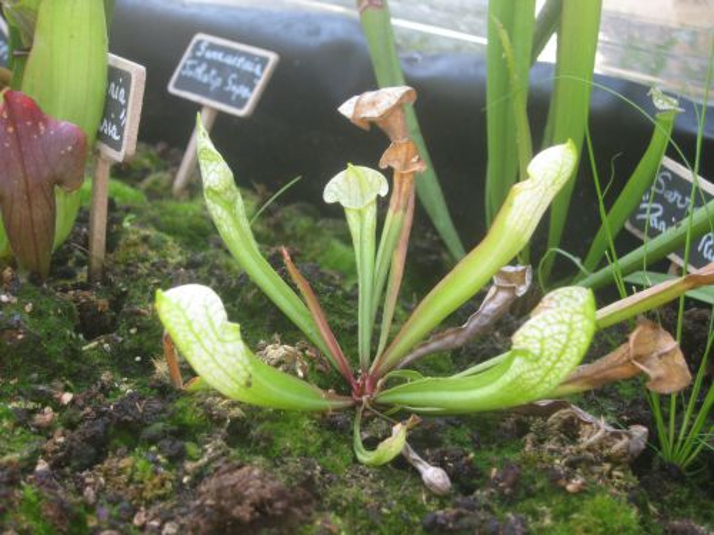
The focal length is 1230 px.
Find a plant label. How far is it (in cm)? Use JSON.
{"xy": [114, 146], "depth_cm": 64.1}
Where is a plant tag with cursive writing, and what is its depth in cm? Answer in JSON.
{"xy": [223, 74], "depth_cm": 82.8}
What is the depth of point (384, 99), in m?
0.562
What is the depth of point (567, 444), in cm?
57.3
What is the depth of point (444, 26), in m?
0.882
